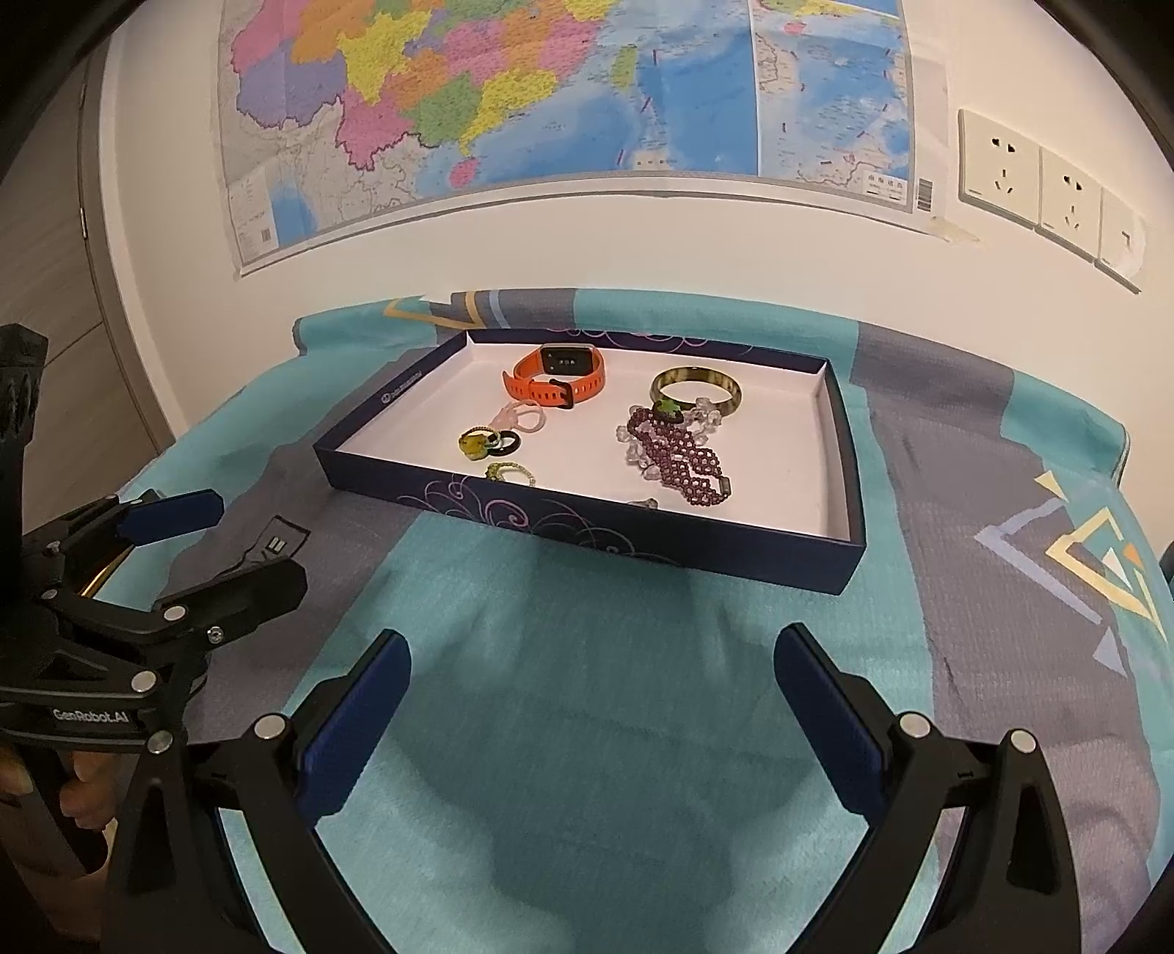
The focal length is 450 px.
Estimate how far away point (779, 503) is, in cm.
21.6
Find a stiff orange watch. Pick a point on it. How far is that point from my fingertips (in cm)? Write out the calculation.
Where the fingertips would meet: pixel (593, 630), depth ≈ 12.9 cm
Stiff orange watch: pixel (580, 362), depth ≈ 32.4 cm
Ahead = object depth - fingertip depth = 32.4 - 12.9 = 19.5 cm
Right of the fingertips ≈ -0.8 cm
Down from the fingertips ≈ -14.4 cm
Distance = √(ahead² + right² + down²) = √(19.5² + (-0.8)² + (-14.4)²) = 24.3 cm
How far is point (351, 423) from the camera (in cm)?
26.5
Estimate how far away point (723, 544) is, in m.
0.174
